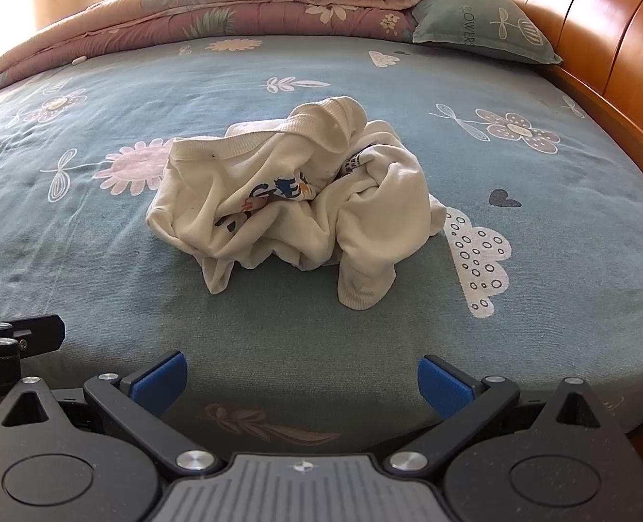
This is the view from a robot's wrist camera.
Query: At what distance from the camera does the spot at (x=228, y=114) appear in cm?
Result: 51.4 cm
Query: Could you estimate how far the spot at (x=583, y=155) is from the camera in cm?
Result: 48.7 cm
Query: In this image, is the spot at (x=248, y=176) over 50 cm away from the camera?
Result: No
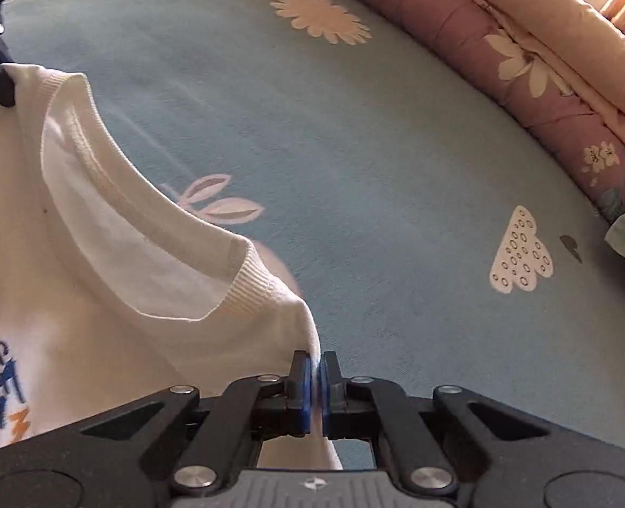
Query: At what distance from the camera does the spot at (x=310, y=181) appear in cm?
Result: 29.6 cm
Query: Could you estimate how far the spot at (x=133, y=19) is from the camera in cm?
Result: 34.0 cm
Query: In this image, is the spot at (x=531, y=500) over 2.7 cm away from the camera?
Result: Yes
